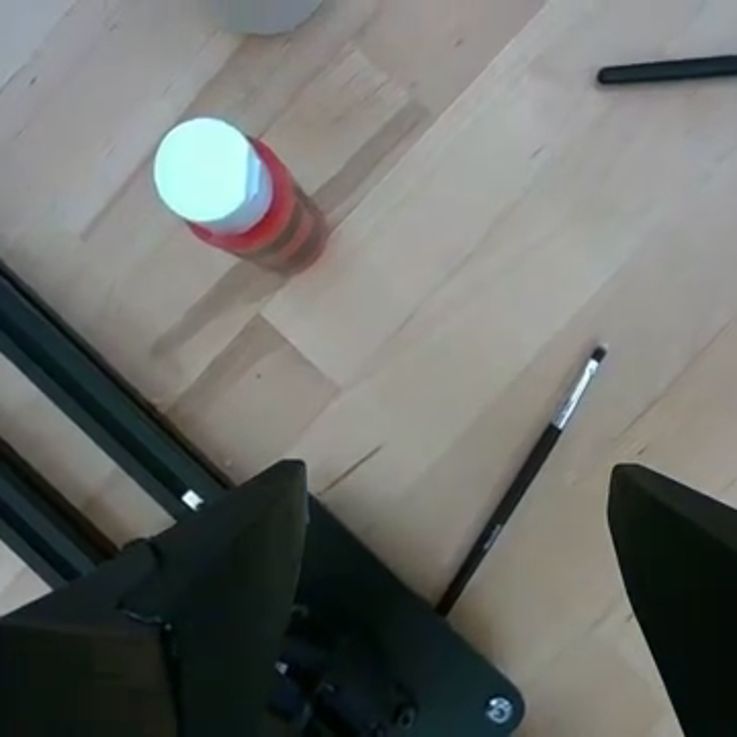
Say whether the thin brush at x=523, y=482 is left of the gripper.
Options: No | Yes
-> No
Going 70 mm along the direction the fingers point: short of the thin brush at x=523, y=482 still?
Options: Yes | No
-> Yes
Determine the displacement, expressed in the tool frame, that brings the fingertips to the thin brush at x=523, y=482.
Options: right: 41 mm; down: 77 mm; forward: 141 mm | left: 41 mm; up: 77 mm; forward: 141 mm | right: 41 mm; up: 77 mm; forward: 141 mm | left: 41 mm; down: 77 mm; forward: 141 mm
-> right: 41 mm; down: 77 mm; forward: 141 mm
